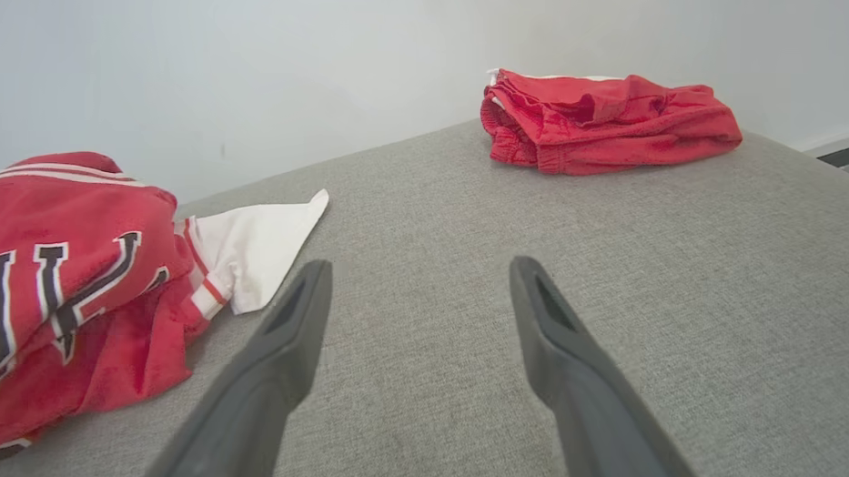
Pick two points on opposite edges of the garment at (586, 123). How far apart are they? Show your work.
Real size ≈ 18.8 cm
Edges: (481, 119), (740, 131)
Apparent size = √((740 − 481)² + (131 − 119)²) = 259 px
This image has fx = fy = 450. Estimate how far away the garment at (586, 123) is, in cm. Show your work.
Depth = focal length × real size / apparent size = 450 × 18.8 / 259 = 32.7 cm
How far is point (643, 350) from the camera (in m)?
0.19
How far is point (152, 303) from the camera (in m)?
0.23
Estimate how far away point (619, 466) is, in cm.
6.2
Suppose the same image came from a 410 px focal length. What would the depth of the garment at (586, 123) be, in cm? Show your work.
Depth = focal length × real size / apparent size = 410 × 18.8 / 259 = 29.8 cm
